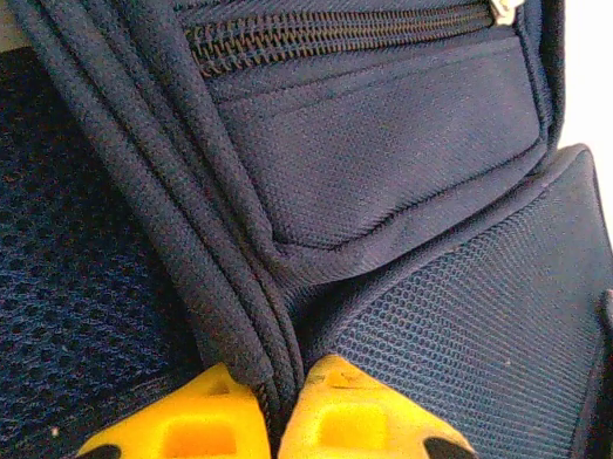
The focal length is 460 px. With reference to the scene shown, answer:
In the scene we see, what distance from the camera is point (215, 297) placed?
7.8 cm

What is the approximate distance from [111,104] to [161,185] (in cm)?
1.5

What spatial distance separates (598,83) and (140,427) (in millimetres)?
420

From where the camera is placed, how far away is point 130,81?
0.244ft

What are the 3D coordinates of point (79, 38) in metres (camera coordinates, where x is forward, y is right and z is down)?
(0.069, -0.035, -0.030)

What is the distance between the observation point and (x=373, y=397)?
75 millimetres

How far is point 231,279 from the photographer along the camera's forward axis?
82mm

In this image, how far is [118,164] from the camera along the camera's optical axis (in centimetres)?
7.3

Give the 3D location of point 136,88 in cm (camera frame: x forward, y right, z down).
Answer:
(7.5, -2.9, -2.4)

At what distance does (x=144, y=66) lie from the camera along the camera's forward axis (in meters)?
0.077

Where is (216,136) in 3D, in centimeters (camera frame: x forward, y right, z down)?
(8.1, -1.6, -1.7)

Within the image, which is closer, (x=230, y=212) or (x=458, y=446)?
(x=458, y=446)

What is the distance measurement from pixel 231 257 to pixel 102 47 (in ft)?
0.133

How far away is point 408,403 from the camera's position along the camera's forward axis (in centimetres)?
7.4

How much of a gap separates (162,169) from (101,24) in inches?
1.00

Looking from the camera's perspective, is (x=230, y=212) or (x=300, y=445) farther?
(x=230, y=212)

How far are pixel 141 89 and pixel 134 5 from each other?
0.045 ft

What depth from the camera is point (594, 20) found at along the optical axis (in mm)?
333

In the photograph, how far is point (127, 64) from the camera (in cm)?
7.4

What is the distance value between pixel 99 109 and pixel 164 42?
0.016 meters
